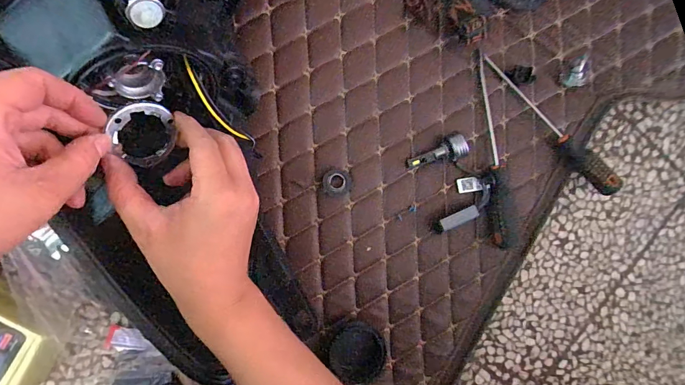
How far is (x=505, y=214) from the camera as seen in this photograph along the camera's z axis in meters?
0.463

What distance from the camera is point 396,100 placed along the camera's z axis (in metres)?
0.453

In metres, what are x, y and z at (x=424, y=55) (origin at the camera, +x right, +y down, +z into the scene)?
(0.102, -0.170, 0.448)

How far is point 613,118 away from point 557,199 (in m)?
0.136

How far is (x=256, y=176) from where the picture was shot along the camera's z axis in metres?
0.438

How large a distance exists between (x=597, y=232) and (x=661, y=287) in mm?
156

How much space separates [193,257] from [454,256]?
337 millimetres

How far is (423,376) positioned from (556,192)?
30.3 cm

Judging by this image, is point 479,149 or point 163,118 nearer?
point 163,118

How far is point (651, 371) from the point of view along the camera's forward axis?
1.790 ft

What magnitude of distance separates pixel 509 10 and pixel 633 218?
0.342 metres

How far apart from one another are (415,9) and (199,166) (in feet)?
1.095

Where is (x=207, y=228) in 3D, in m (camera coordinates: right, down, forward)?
(-0.091, 0.024, 0.243)

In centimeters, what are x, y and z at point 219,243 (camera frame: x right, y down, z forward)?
(-8.4, 3.5, 24.7)

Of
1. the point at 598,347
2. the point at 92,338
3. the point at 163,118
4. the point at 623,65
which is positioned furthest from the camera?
the point at 598,347

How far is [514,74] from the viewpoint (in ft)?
1.523

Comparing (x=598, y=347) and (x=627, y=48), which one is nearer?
(x=627, y=48)

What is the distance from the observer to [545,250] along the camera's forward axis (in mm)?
501

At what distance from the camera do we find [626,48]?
0.470 metres

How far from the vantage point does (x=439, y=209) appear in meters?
0.460

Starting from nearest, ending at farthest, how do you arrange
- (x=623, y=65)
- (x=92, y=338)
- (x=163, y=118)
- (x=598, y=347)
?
(x=163, y=118)
(x=92, y=338)
(x=623, y=65)
(x=598, y=347)

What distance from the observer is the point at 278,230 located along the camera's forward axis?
0.444 meters

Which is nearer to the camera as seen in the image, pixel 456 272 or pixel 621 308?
pixel 456 272
